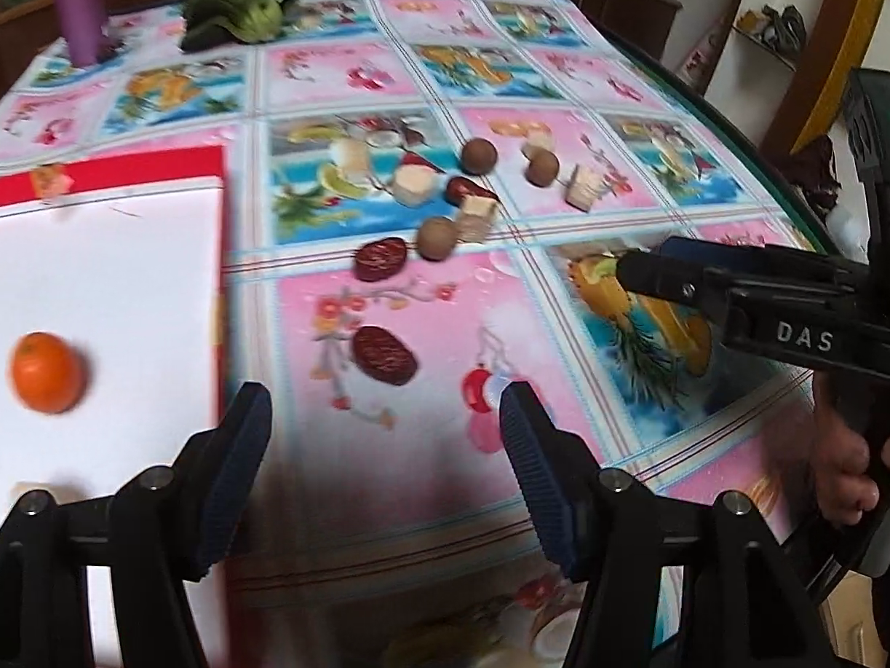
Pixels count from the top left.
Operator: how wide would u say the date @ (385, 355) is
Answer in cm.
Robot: 1.9 centimeters
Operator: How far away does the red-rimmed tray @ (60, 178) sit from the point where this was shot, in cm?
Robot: 20.8 centimeters
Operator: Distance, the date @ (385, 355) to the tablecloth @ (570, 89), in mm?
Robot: 348 millimeters
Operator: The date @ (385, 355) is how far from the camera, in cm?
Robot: 17.2 centimeters
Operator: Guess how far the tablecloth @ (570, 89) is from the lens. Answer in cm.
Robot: 37.9 centimeters
